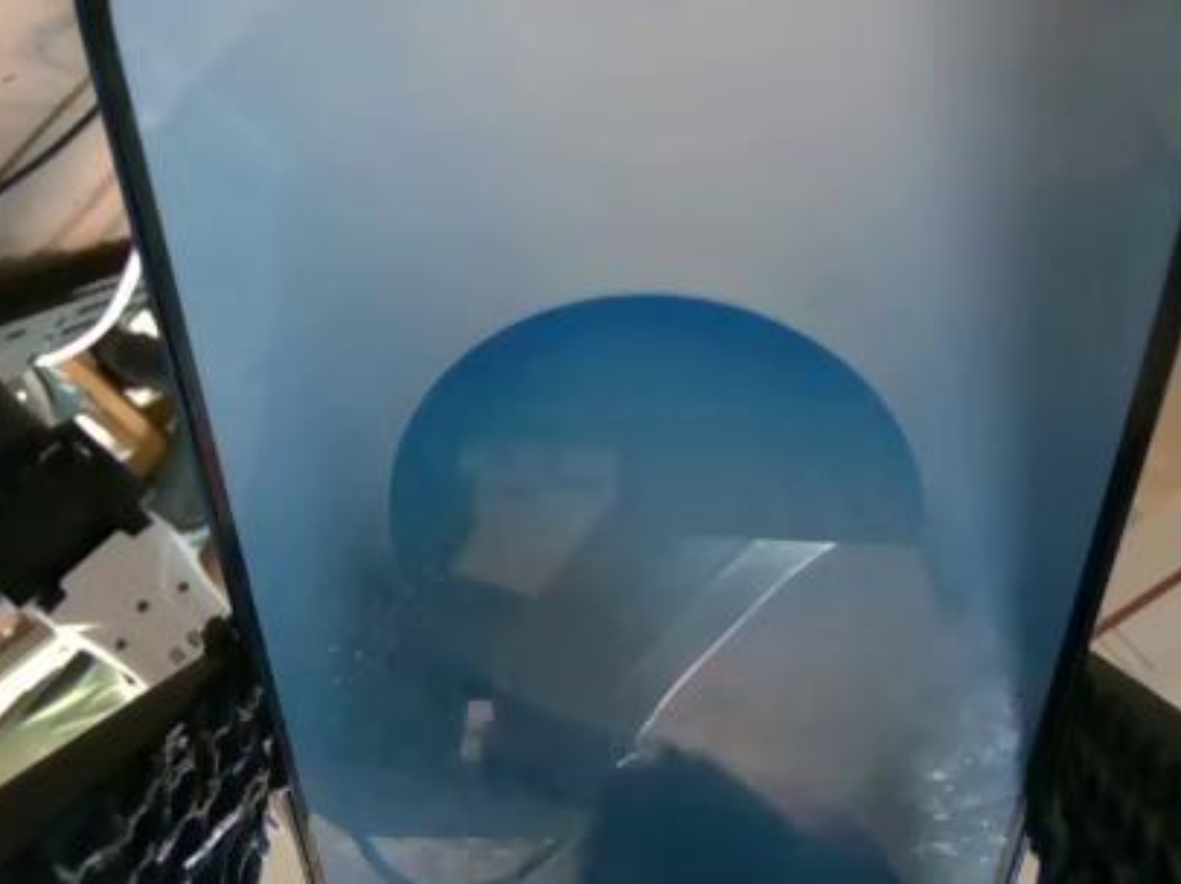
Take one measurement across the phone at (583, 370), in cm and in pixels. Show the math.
Real size ~ 7.7 cm
Edge pixels: (175, 370), (1167, 370)
Size in the image = 1167 - 175 = 992 px
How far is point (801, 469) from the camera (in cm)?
7.6
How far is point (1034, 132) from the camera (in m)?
0.06
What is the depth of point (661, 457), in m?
0.08
